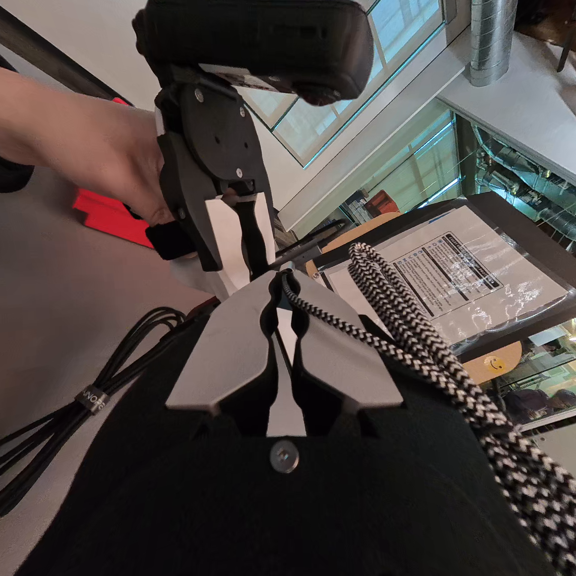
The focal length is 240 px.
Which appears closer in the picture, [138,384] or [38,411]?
[138,384]

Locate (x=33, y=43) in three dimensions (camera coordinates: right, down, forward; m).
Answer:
(-1.800, -1.732, 1.709)

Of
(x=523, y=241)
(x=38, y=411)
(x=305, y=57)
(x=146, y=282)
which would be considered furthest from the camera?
(x=523, y=241)

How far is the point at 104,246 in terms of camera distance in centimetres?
32.9

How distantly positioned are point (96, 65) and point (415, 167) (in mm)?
4403

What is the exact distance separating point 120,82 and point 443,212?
2832mm

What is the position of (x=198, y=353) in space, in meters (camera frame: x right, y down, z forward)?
(-0.029, 0.021, 0.079)

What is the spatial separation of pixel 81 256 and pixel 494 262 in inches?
23.56

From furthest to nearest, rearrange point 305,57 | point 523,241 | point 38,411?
point 523,241
point 38,411
point 305,57

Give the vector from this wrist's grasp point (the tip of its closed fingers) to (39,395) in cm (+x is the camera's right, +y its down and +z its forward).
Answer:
(-20.7, 9.7, 5.7)

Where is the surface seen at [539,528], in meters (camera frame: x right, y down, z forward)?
(0.051, 0.049, 0.049)

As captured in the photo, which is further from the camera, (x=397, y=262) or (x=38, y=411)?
(x=397, y=262)

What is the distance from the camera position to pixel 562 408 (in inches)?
112.73

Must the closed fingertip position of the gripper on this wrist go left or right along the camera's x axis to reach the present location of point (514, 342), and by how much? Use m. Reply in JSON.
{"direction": "right", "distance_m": 0.330}

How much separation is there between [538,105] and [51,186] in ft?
11.743

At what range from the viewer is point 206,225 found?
13.5cm

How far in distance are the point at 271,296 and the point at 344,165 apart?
363.5cm

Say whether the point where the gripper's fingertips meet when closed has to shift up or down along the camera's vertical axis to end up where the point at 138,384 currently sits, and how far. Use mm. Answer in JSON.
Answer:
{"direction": "down", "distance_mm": 35}

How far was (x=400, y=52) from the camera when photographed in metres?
2.702

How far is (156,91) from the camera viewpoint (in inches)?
85.37

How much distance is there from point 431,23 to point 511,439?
4.100m

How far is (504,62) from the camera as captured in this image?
7.731 feet

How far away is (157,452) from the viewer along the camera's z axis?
5.4 cm

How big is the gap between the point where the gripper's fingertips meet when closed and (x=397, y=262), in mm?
373

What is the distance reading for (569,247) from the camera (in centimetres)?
339.1

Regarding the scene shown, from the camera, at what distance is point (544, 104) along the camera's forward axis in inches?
86.53

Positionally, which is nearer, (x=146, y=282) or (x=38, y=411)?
(x=38, y=411)
